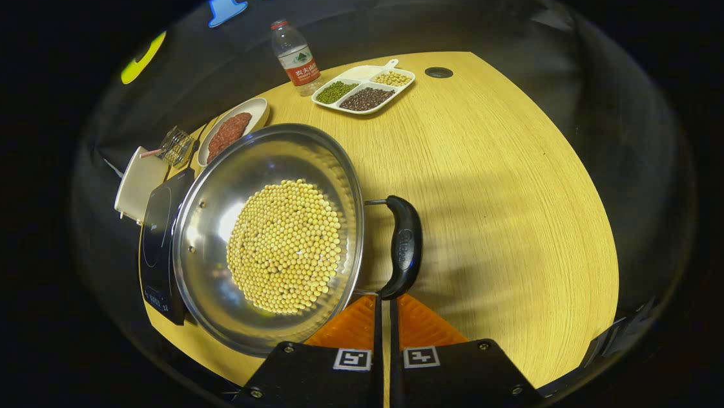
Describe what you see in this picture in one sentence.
A large shiny pan of round yellow beans sits on a light table, with a sectioned white tray of beans, a bottle and a plate of reddish food behind it.

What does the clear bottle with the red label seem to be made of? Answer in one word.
Plastic

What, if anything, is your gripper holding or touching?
My gripper's fingers appear to be touching the black handle of a pan.

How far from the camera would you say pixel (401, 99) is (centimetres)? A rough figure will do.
Roughly 29 cm

